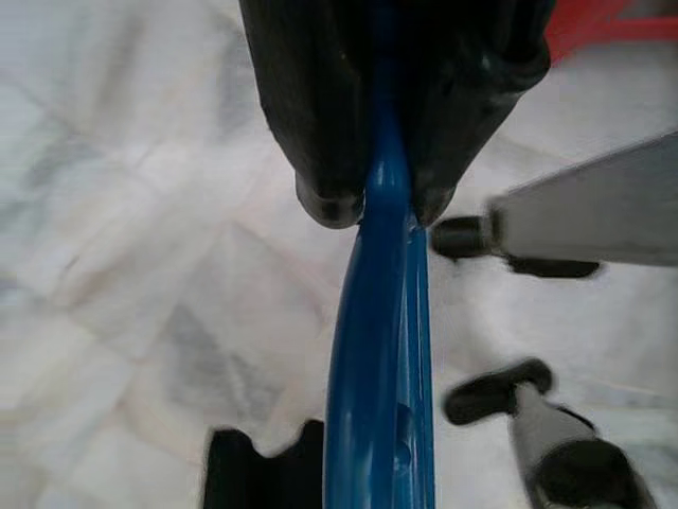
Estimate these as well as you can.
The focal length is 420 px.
- What depth does the camera see the spot at [428, 213] at? Give it in millimetres. A rough figure will do. Number only.
= 87
- Depth reading at the spot at [323, 195]? Give it in millimetres. A rough figure will do. Number only.
= 78
- how far is the spot at [593, 478] from the spot at [150, 221] in real life
Give it in millimetres. A rough figure will do. Number only.
= 711
- What's the range from the camera to the spot at [148, 406]? Give it in millimetres. A rough figure will do. Number only.
= 744
